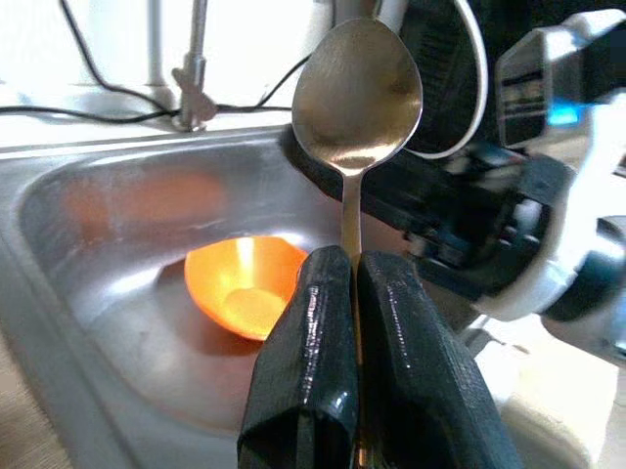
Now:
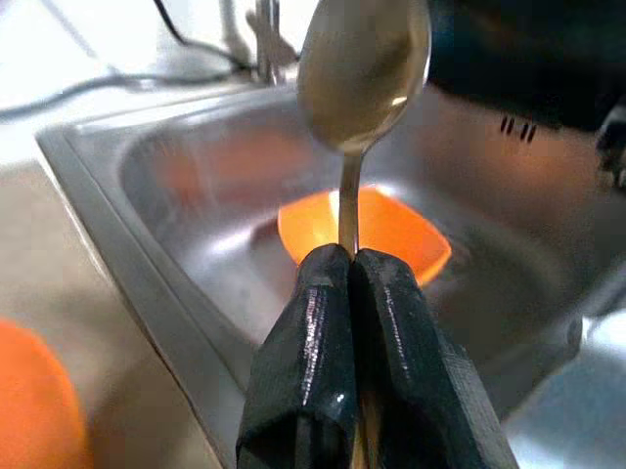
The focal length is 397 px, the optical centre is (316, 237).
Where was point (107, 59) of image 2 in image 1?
[18, 87]
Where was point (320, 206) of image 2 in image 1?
[228, 251]
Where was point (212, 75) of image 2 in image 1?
[131, 117]
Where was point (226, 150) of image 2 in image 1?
[138, 192]
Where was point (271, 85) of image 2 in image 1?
[191, 132]
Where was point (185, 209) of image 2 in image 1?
[87, 247]
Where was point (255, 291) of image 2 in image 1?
[155, 334]
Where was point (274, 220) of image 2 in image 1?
[181, 262]
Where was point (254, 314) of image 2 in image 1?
[151, 357]
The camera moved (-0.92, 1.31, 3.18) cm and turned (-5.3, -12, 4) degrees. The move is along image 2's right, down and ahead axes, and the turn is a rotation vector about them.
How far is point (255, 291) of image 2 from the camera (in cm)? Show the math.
In image 1: (155, 334)
Lens distortion: small
Without the rotation = (155, 334) rotated by (5.3, 12, -4) degrees = (253, 299)
Shift in y = 299 - 291 = 8 px, too small to triangulate
Estimated depth ≈ 45.8 cm
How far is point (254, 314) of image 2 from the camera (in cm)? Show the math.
In image 1: (151, 357)
Lens distortion: small
Without the rotation = (151, 357) rotated by (5.3, 12, -4) degrees = (251, 320)
Shift in y = 320 - 314 = 6 px, too small to triangulate
Estimated depth ≈ 43.3 cm
